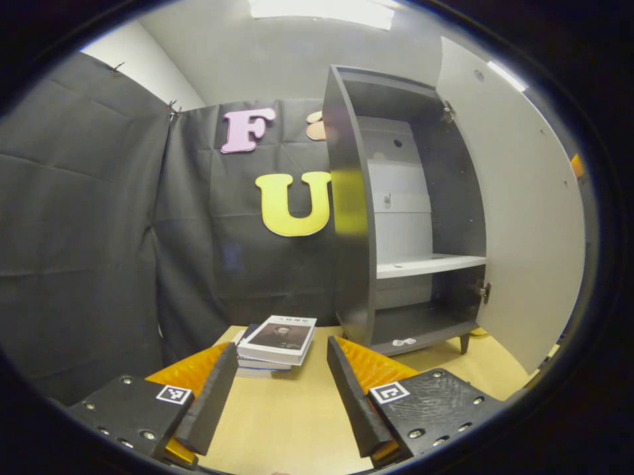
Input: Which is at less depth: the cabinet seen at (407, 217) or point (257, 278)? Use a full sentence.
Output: Between the cabinet seen at (407, 217) and point (257, 278), the lens is nearest to the cabinet seen at (407, 217).
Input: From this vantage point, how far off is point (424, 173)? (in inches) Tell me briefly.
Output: The depth at point (424, 173) is 12.6 inches.
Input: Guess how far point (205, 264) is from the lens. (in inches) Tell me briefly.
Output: The distance from the camera to point (205, 264) is 13.8 inches.
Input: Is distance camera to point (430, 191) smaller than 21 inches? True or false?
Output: true
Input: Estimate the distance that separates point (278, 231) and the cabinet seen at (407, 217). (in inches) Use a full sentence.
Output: The estimated distance from the cabinet seen at (407, 217) to point (278, 231) is 8.8 inches.
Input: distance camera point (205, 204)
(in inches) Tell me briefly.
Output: Point (205, 204) lies at roughly 14.2 inches from the camera.
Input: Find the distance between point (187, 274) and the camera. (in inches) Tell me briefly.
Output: Point (187, 274) appears at a camera distance of 13.5 inches.
